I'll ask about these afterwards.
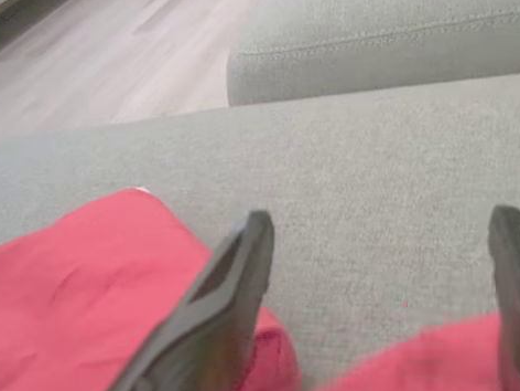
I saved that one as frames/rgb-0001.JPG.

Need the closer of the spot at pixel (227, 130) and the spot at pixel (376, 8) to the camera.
spot at pixel (227, 130)

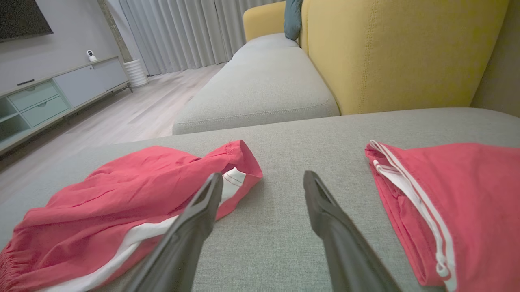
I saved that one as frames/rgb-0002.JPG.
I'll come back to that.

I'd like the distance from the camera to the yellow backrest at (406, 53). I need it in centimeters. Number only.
42.8

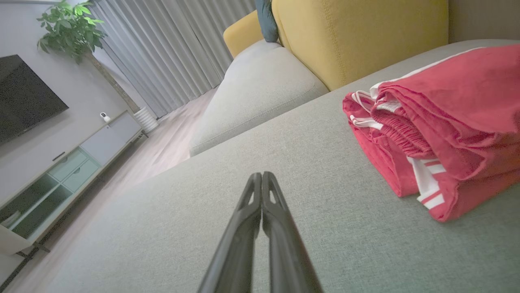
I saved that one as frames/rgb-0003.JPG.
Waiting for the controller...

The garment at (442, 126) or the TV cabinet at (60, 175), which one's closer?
garment

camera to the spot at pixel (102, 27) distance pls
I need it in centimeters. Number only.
315.2

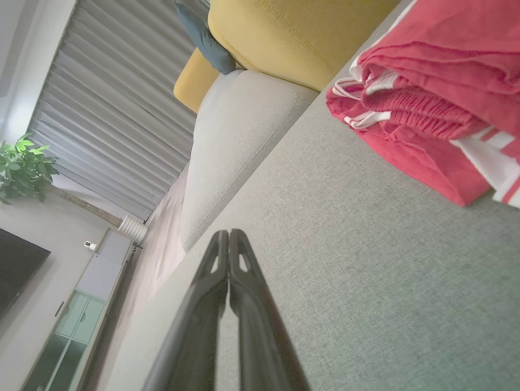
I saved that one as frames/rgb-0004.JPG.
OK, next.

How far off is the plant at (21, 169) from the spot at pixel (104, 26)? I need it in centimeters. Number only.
197.7

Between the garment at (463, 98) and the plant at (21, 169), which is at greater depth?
plant

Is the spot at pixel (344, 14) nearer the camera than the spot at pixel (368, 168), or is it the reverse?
spot at pixel (368, 168)

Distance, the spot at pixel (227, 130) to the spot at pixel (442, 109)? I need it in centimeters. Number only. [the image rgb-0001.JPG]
14.3

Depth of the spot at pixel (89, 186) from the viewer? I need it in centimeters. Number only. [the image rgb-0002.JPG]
26.4

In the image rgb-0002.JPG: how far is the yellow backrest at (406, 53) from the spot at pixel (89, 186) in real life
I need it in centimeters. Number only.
64.0

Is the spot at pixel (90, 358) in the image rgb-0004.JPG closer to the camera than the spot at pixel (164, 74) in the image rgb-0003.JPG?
Yes.

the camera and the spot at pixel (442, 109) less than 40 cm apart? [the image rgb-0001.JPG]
Yes.

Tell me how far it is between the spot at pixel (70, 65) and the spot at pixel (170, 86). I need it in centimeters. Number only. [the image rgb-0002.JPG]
115.5

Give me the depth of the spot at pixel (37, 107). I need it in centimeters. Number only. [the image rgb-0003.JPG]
207.3

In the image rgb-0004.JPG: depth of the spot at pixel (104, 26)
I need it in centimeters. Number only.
311.0

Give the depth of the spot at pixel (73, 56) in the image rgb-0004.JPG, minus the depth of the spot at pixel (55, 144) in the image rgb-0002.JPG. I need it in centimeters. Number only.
147.0

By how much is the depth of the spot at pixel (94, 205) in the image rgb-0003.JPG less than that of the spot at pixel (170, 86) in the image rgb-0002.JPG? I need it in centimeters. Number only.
80.7

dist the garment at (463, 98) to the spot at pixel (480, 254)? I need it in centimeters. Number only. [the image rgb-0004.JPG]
8.4

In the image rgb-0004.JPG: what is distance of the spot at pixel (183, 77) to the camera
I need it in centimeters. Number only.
273.1

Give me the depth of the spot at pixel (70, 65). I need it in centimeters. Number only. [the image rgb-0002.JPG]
229.6

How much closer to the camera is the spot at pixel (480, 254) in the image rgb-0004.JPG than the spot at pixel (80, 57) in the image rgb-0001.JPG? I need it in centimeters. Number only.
175.6

